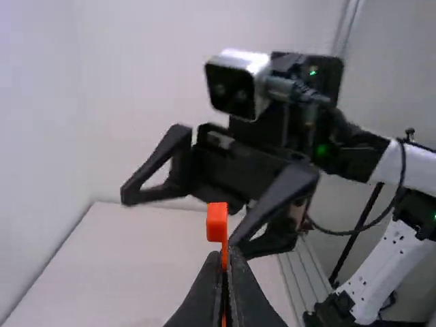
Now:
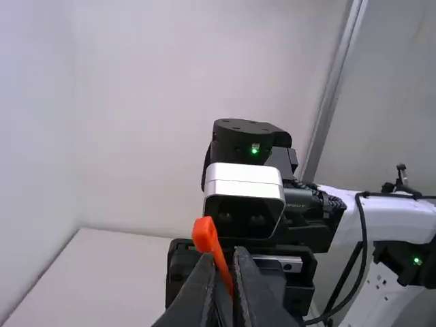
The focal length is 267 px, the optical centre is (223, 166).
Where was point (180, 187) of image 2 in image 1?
hidden
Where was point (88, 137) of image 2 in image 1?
[94, 114]
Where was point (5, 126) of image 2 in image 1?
[12, 102]
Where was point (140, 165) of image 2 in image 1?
[147, 139]
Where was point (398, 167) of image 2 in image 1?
[407, 131]
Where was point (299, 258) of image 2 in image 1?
moved
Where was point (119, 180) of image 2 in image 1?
[127, 155]
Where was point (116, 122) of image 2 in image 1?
[120, 97]
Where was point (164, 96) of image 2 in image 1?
[167, 68]
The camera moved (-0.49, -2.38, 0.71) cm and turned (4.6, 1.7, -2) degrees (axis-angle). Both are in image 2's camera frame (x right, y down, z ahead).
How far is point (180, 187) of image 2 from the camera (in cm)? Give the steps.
Same point in image 1: hidden, so can't triangulate
Depth by eye ≈ 95.4 cm
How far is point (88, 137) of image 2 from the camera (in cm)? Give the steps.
Same point in image 1: (94, 114)
Lens distortion: small
With the camera's turn undone = (94, 114) rotated by (-4.6, -1.7, 2) degrees = (87, 131)
Parallax in y = 131 − 137 = -6 px, too small to triangulate
Depth by eye ≈ 87.2 cm
